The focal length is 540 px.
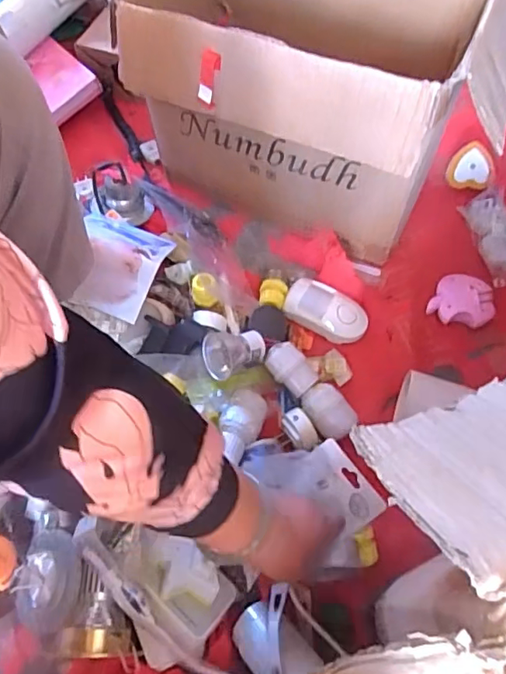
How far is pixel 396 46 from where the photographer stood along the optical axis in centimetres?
66.4

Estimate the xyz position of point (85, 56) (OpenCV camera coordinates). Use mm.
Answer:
(-279, -470, 846)

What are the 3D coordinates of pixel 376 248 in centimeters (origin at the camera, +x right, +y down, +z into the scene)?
(16.4, -12.4, 73.6)

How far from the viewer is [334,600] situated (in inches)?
23.34

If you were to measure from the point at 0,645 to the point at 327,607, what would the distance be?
1.138 feet

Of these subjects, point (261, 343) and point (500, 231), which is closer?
point (261, 343)

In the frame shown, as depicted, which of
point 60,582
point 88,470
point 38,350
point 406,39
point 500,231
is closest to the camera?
point 38,350

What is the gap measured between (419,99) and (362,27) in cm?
24.8

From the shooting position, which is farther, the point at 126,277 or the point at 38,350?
the point at 126,277

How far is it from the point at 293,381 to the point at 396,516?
180 mm

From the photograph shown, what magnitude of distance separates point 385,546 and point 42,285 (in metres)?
0.486

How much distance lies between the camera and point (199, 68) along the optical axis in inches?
21.36

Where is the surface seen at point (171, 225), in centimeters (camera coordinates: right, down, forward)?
(-12.2, -16.7, 77.6)

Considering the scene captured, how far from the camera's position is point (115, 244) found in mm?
672

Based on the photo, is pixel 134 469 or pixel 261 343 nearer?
pixel 134 469

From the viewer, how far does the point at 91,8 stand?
2.821 ft

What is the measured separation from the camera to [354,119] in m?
0.518

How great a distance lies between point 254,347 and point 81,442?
36.0 cm

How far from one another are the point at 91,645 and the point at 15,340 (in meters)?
0.395

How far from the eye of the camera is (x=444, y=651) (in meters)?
0.288

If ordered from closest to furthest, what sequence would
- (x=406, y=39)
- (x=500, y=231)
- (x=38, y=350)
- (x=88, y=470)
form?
(x=38, y=350), (x=88, y=470), (x=406, y=39), (x=500, y=231)

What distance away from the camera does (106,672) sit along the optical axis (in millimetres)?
550

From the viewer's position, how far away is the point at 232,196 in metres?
0.780
